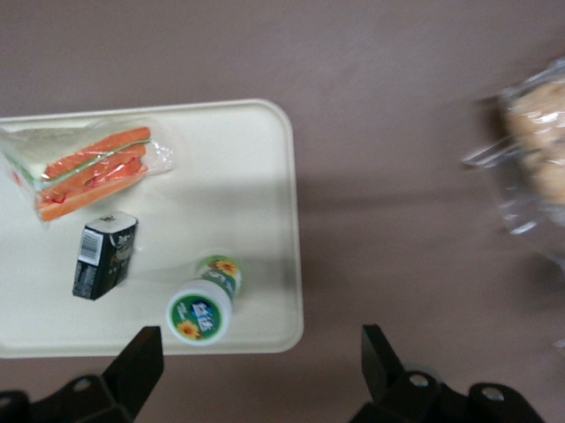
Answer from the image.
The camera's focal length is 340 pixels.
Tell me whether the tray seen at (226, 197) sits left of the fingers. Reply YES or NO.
YES
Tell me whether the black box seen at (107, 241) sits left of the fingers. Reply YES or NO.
YES
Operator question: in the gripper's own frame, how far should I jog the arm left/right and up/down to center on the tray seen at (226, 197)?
left: 5 cm, up: 4 cm
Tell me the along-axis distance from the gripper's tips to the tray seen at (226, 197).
19 cm
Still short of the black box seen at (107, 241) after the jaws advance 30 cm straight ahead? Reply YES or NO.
NO
